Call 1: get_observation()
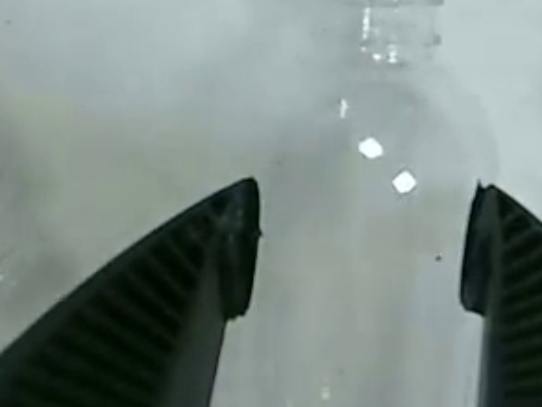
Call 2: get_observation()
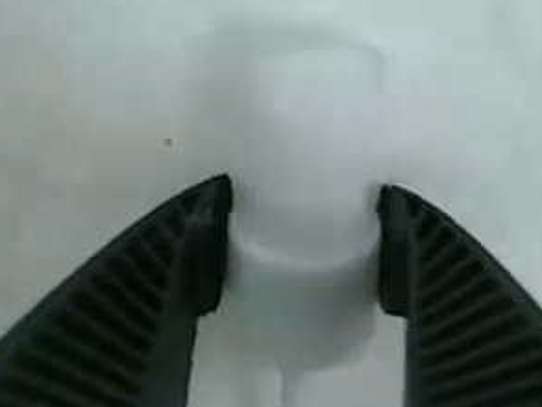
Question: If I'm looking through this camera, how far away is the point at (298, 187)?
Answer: 0.127 meters

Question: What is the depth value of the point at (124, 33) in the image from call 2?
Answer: 0.120 meters

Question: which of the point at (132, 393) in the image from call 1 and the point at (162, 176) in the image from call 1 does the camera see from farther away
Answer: The point at (162, 176) in the image from call 1

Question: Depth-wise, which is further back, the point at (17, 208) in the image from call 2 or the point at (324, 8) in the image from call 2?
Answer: The point at (17, 208) in the image from call 2

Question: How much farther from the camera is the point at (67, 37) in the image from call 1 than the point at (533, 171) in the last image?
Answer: 0.046 meters

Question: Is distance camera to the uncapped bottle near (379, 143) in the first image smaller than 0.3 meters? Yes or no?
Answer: Yes

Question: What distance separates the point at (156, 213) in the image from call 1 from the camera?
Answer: 0.179 meters

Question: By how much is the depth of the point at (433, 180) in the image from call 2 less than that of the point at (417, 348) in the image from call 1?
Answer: 0.055 meters

